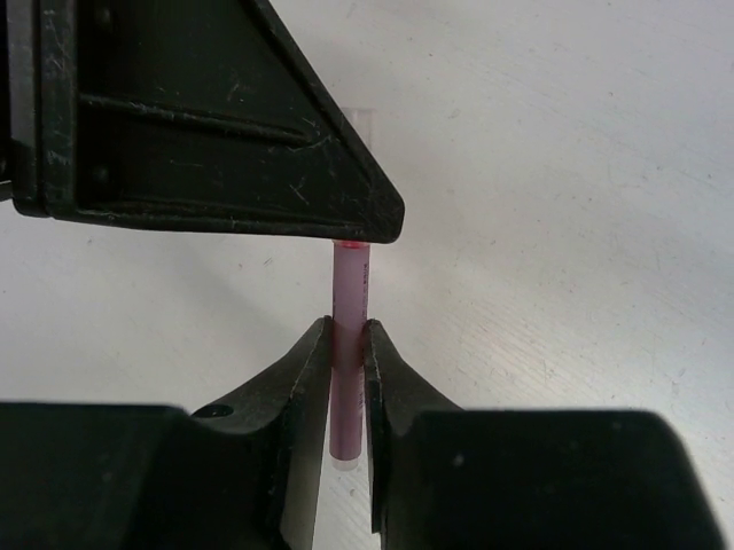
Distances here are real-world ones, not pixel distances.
(1) What is the distance between the spot at pixel <283, 398> and the spot at pixel <239, 340>, measured point to point?
Solution: 8.1 inches
(2) From the spot at pixel <399, 68>, how far is the spot at pixel <181, 352>?
Solution: 9.4 inches
(3) What distance is the spot at pixel <399, 68> from the camera at?
Solution: 12.0 inches
(4) Are the camera and the spot at pixel <181, 352> separated by more than 5 inches? Yes or no?
Solution: Yes
